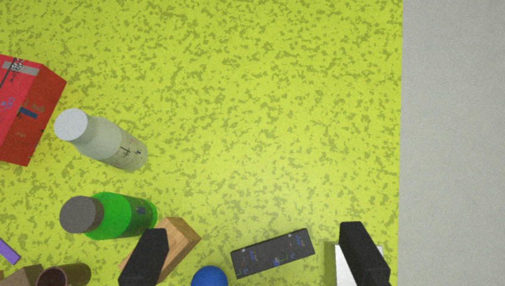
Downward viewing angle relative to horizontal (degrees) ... 74
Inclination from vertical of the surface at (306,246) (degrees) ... 90
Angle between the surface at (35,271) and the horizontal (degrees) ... 90
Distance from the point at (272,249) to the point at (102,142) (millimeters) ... 205
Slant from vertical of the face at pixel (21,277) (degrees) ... 90
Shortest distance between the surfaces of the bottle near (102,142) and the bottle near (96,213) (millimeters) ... 36
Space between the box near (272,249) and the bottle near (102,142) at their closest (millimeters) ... 153
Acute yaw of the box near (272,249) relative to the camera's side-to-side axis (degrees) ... 17
